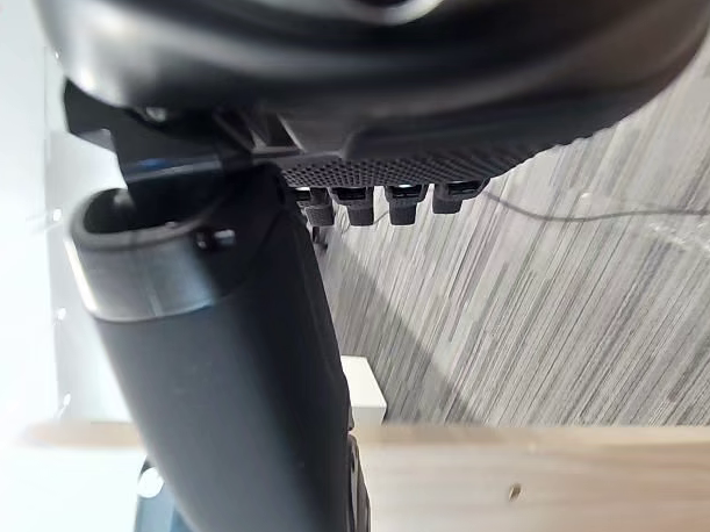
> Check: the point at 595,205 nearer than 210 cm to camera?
Yes.
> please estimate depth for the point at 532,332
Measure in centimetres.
98.5
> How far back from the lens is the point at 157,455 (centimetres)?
6.1
